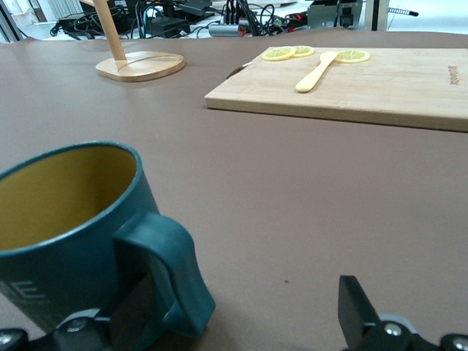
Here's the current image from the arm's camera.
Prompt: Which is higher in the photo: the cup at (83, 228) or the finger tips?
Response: The cup at (83, 228)

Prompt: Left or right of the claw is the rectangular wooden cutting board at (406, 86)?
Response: Right

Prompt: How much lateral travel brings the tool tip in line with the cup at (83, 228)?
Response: 5.9 cm to the left

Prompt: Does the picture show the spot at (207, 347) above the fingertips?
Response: No

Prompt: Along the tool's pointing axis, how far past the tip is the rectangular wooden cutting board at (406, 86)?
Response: 24.3 cm

